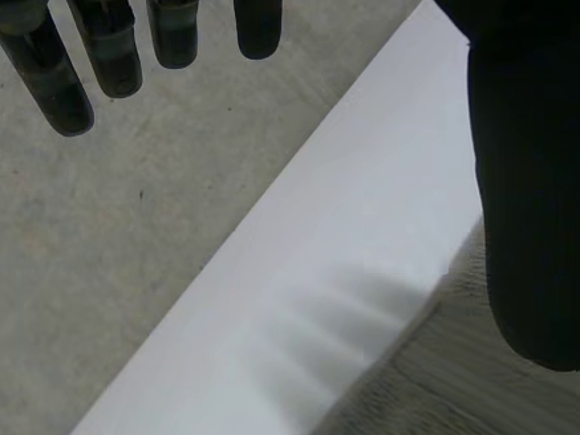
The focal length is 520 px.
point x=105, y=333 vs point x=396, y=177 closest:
Point x=396, y=177.
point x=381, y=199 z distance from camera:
35.6 cm.
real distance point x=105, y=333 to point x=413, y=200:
36.3 cm.
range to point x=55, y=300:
51.0 cm.
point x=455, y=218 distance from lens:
27.9 cm.
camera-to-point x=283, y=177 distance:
56.7 cm.
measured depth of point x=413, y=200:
32.5 cm.
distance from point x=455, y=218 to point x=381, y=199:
8.2 cm.
